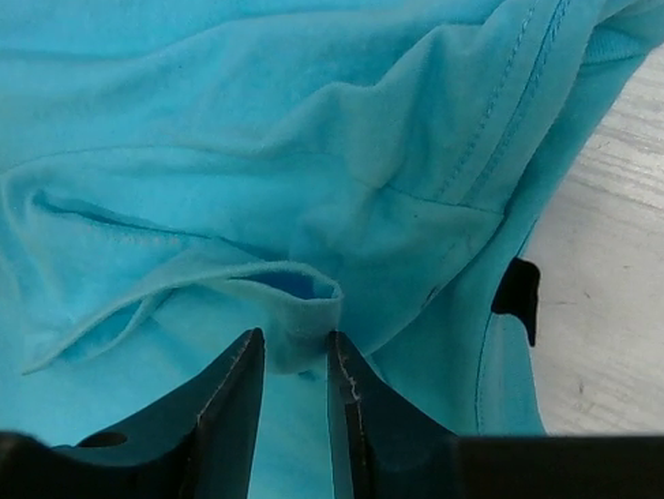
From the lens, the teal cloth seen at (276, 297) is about 16.2cm away.
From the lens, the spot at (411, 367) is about 17.2cm away.
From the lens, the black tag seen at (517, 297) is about 14.8cm away.
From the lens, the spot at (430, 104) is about 13.5cm away.
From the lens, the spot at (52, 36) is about 19.5cm away.
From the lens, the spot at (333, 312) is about 15.9cm away.
